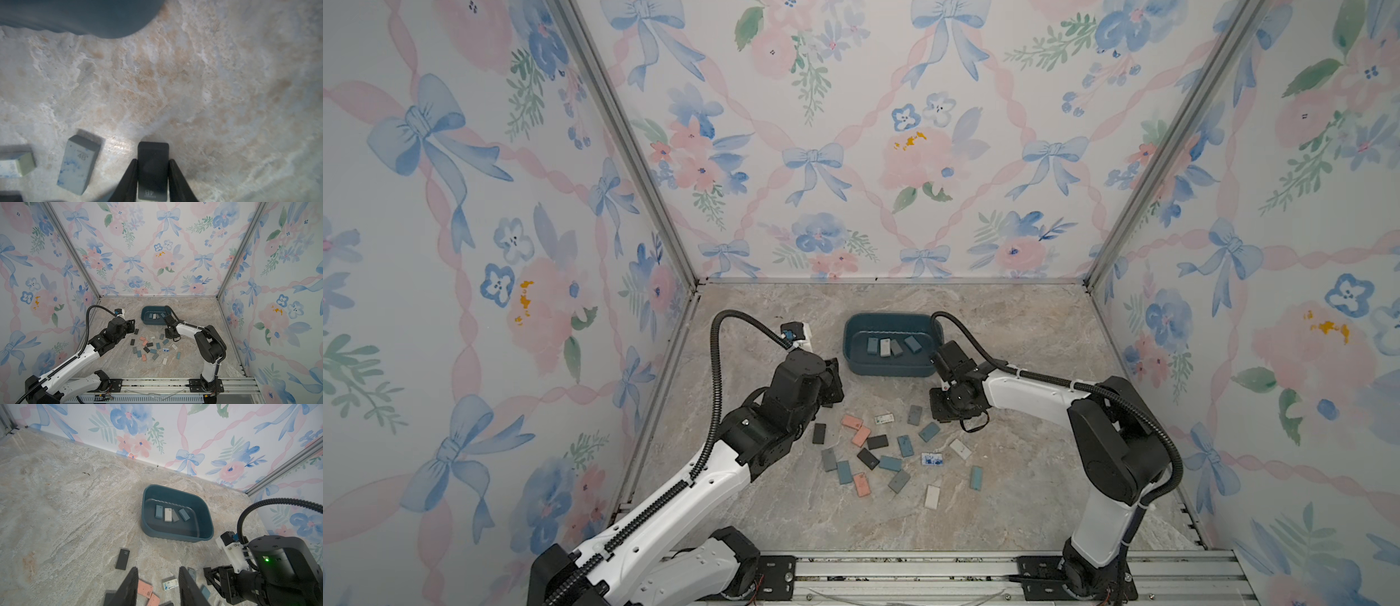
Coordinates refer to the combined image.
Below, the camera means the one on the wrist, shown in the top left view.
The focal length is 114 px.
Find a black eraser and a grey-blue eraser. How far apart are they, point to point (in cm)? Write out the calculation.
Black eraser: pixel (153, 151), depth ~ 8.8 cm
Grey-blue eraser: pixel (79, 162), depth ~ 9.4 cm
Difference in the image plane ~ 6.2 cm
Depth difference = 9.4 - 8.8 = 0.6 cm
Total distance = sqrt(difference in the image plane**2 + depth difference**2) = sqrt(6.2**2 + 0.6**2) = 6.2 cm
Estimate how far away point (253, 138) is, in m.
0.090
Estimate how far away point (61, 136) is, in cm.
10.3
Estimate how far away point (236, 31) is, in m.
0.079
